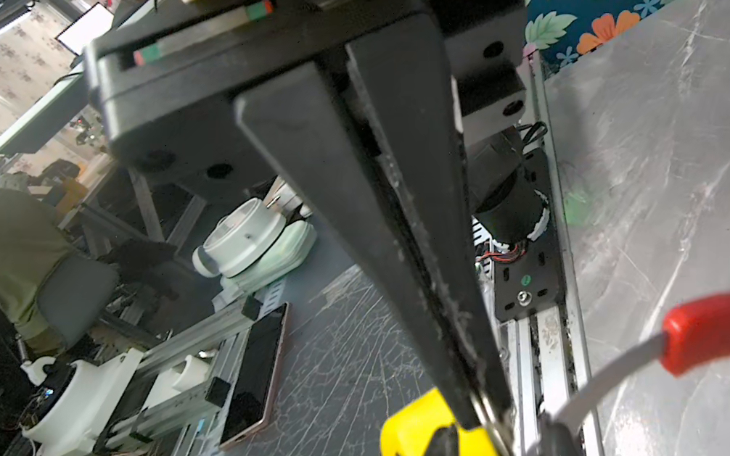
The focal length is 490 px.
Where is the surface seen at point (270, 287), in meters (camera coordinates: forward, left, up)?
(0.834, 0.132, -0.081)

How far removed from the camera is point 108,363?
97.0 centimetres

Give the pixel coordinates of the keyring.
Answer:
(607, 378)

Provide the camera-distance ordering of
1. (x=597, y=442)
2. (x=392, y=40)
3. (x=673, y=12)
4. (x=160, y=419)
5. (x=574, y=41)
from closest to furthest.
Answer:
1. (x=392, y=40)
2. (x=597, y=442)
3. (x=673, y=12)
4. (x=574, y=41)
5. (x=160, y=419)

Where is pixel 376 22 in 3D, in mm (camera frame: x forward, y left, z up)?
(104, -3, 42)

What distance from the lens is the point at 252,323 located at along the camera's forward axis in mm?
779

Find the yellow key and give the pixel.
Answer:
(407,432)

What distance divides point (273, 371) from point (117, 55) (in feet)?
1.922

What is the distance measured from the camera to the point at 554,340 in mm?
398

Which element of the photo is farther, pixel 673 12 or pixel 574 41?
pixel 574 41

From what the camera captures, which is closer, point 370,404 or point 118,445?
point 370,404

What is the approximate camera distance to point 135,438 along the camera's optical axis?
83.5 cm

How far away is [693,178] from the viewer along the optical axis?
1.218 feet

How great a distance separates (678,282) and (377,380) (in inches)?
12.20

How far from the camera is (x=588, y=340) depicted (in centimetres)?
37.4

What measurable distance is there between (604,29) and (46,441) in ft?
3.303

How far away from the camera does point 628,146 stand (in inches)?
17.67

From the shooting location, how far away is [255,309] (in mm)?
813

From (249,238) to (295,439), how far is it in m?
0.309
